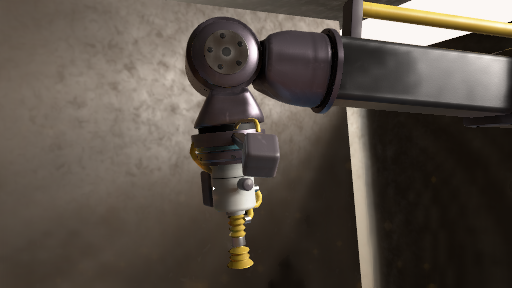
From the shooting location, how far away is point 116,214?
3.762ft

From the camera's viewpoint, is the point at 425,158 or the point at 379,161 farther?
the point at 379,161

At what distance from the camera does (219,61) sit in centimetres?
31.1

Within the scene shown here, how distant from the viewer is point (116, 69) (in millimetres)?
1161

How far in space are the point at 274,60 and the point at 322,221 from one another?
4.432ft

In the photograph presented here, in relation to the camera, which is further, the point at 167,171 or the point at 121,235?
the point at 167,171

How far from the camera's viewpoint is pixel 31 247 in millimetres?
1027

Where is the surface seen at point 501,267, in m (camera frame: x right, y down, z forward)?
(0.837, 0.421, 1.252)

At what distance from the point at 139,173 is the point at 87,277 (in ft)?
1.119

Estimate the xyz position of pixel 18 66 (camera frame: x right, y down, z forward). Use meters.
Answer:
(-0.663, -0.216, 1.026)

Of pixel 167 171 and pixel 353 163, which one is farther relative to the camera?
pixel 353 163

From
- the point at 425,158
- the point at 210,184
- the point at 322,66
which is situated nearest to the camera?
the point at 322,66

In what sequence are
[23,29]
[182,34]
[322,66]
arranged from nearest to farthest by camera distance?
[322,66] < [23,29] < [182,34]

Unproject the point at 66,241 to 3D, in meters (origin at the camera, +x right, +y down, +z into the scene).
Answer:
(-0.553, 0.285, 1.072)

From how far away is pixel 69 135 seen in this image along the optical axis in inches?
42.75

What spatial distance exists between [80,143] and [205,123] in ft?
3.018

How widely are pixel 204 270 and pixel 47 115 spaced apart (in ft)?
2.339

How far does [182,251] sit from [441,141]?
1.038 metres

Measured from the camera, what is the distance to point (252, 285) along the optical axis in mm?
1390

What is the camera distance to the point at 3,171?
0.999 metres

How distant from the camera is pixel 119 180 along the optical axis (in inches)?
45.46

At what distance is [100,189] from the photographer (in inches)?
44.29

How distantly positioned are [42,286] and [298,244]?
35.81 inches
